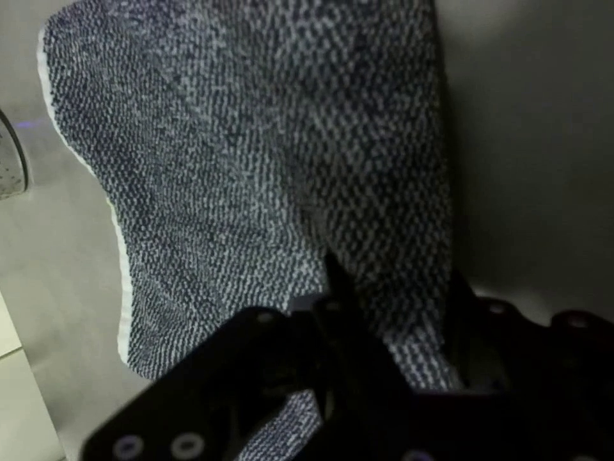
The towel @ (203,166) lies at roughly 21 cm from the camera.
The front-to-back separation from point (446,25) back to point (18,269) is 39 cm.
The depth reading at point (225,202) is 21 cm.
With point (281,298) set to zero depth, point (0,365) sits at 173 cm.
